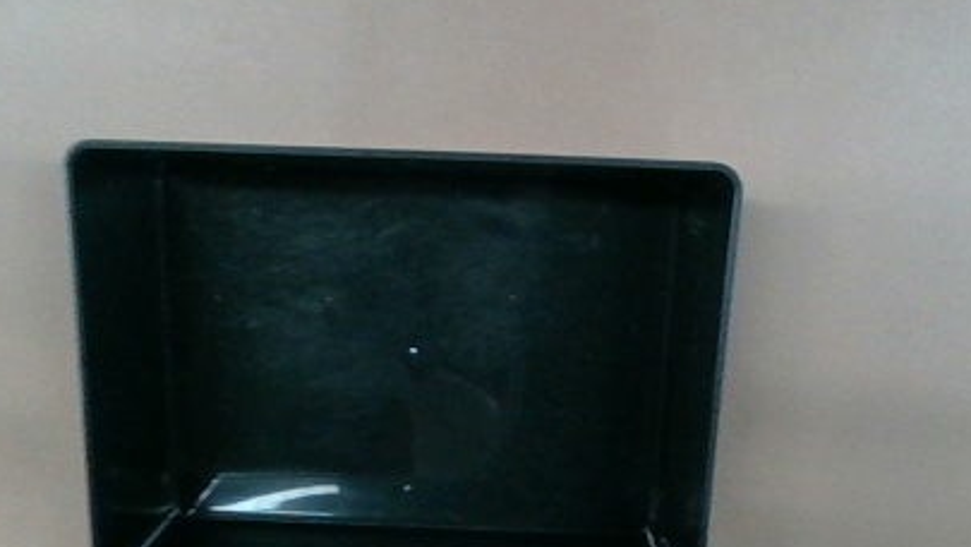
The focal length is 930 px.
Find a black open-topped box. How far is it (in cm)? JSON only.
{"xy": [394, 382], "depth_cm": 55.5}
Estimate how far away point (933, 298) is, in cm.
54.4
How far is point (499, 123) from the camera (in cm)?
52.3
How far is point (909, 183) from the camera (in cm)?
52.9
